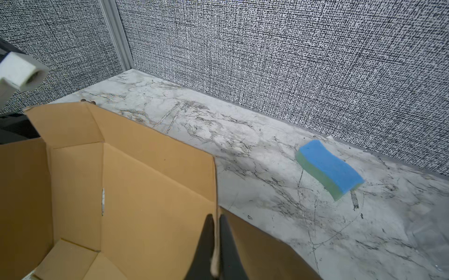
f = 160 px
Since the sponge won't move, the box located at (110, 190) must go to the right in the image to meet it.
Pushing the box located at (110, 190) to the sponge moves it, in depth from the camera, farther
